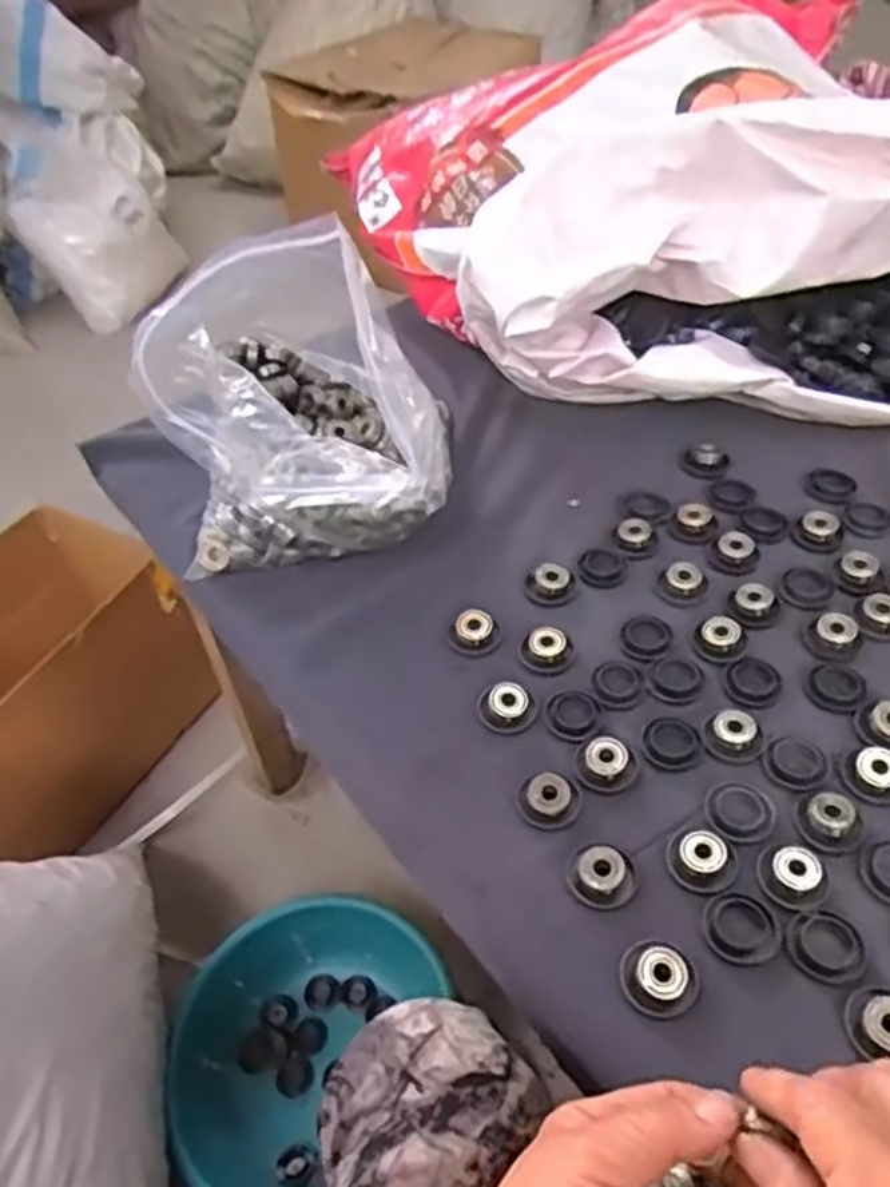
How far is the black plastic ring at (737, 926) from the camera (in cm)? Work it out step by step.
Endpoints: (704, 931), (780, 931)
Actual size ≈ 3.5 cm
Size in the image = 780 − 704 = 76 px
Focal length ≈ 880 px
Distance = focal length × actual size ÷ size in the image = 880 × 3.5 ÷ 76 = 40.5 cm
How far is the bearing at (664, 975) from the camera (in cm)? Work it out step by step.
Endpoints: (620, 980), (698, 980)
Actual size ≈ 3.5 cm
Size in the image = 698 − 620 = 78 px
Distance = focal length × actual size ÷ size in the image = 880 × 3.5 ÷ 78 = 39.5 cm
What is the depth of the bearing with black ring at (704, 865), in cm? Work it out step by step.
Endpoints: (665, 860), (735, 860)
Actual size ≈ 3.4 cm
Size in the image = 735 − 665 = 70 px
Distance = focal length × actual size ÷ size in the image = 880 × 3.4 ÷ 70 = 42.7 cm
